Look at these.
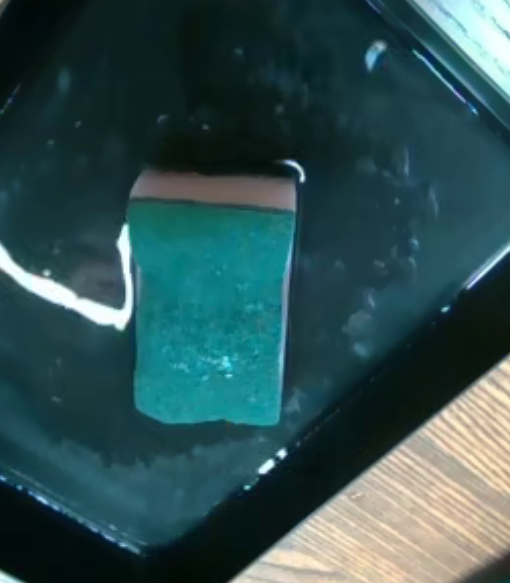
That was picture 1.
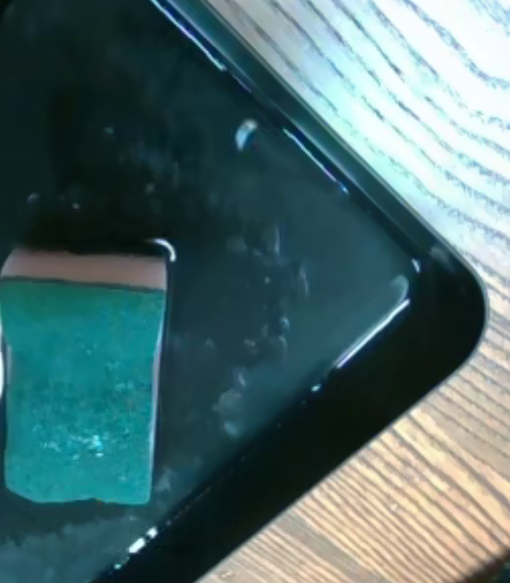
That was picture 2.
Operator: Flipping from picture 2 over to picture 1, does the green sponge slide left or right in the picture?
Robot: right
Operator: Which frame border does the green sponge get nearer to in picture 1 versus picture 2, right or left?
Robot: right
